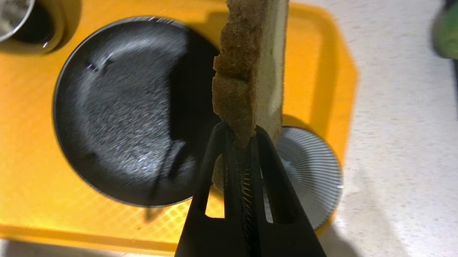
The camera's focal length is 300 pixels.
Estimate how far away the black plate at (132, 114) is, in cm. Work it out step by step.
Real span ≈ 20.0 cm
Edge pixels: (103, 194), (167, 18)
Span in the image = sqrt((167 - 103)^2 + (194 - 18)^2) = 187 px
Distance from the camera = focal length * real span / span in the image = 300 * 20.0 / 187 = 32.1 cm
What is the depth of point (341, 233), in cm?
37.5
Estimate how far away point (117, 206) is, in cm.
34.5
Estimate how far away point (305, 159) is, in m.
0.324
